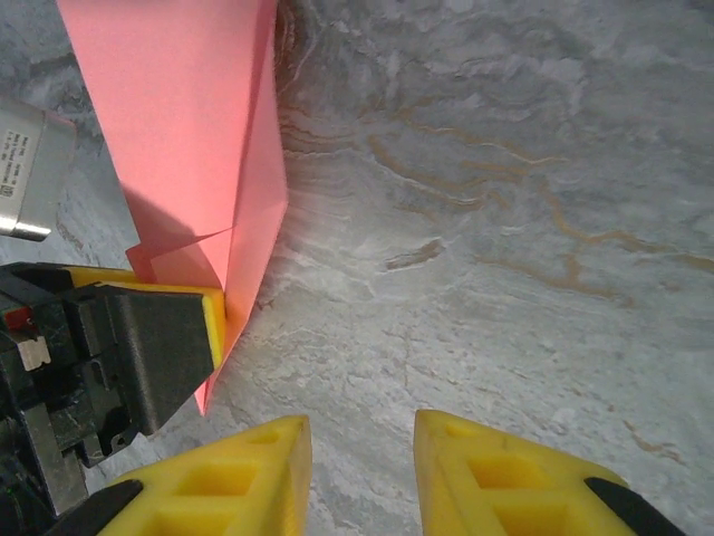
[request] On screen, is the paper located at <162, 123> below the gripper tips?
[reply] Nope
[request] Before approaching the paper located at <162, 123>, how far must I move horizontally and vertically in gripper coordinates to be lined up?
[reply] Left: 0.079 m; up: 0.051 m
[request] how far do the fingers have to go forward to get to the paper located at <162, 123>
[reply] 0.112 m
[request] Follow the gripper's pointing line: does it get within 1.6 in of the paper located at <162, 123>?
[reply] Nope
